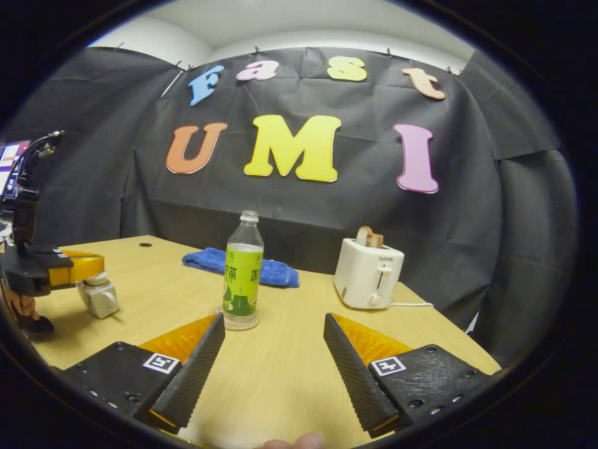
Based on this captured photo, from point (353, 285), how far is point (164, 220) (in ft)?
2.836

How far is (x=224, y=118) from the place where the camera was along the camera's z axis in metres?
0.767

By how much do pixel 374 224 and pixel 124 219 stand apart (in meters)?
1.274

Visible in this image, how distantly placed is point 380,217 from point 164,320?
2.218 feet

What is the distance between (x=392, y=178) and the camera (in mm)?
628

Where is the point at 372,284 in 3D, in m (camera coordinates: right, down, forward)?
(0.168, 0.150, 0.408)

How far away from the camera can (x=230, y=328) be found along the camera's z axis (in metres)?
0.266

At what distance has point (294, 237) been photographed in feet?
2.268

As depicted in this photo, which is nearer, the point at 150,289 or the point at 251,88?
the point at 150,289

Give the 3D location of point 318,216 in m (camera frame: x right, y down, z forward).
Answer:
(0.067, -0.030, 0.674)

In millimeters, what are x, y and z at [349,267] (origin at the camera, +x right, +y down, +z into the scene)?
(128, 121, 479)

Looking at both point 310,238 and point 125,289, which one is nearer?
point 125,289

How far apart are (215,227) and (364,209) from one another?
1.854 feet

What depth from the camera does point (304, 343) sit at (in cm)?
26.7

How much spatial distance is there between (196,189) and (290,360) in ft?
2.585

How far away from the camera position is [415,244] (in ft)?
2.017

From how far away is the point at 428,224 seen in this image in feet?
1.971

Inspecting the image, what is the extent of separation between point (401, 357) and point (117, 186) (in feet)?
4.435

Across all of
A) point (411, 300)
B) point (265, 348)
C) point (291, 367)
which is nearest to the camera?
point (291, 367)

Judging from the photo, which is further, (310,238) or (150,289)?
(310,238)

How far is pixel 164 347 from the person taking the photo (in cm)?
6.9

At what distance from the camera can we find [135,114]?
766 millimetres

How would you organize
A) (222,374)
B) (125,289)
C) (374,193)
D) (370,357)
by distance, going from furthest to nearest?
(374,193)
(125,289)
(222,374)
(370,357)
